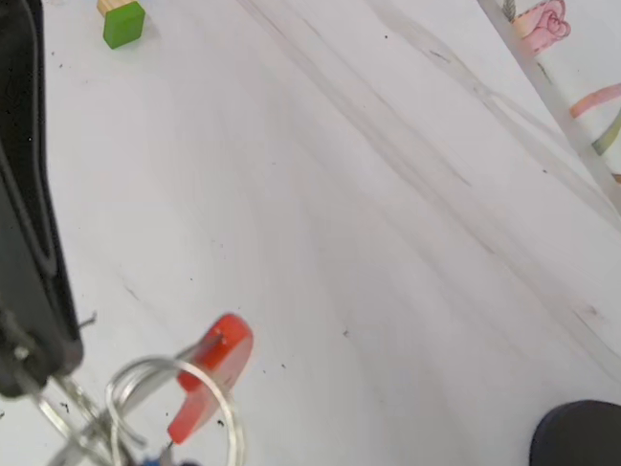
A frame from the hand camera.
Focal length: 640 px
Q: What depth does the camera see the point at (361,62) at (cm)? Roughly is fine. Say it as you would aloud.
A: sixty centimetres
Q: Does the camera see the point at (454,455) at a greater distance than the point at (27,262)? Answer yes or no.
A: yes
Q: Is the point at (365,267) farther from the camera than the point at (45,306), or is it the other way around?
A: the point at (365,267)
Q: how far the point at (361,62) from the point at (454,455)
I need it in cm. Roughly is fine. Say it as you would aloud.
A: thirty-one centimetres
Q: The point at (176,153) — depth (cm)? Roughly is fine. Say it as you would aloud.
A: forty-eight centimetres
